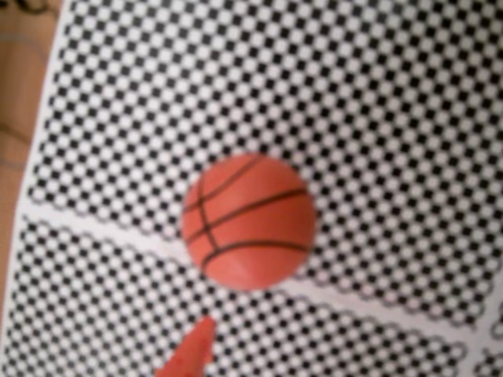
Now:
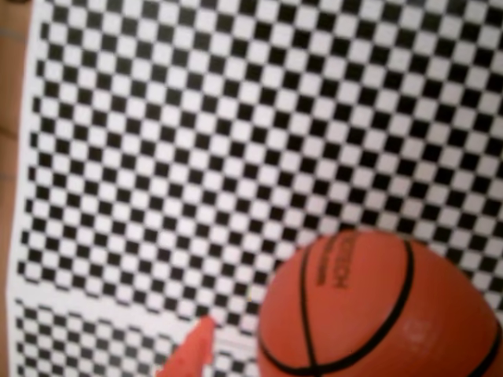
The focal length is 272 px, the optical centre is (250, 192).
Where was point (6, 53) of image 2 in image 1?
[14, 50]
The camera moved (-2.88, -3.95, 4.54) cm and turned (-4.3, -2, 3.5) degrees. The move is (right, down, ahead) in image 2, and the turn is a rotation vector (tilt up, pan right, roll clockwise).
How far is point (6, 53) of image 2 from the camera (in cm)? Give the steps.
In image 1: (14, 50)
Lens distortion: too large to triangulate
Depth by eye ≈ 42.7 cm
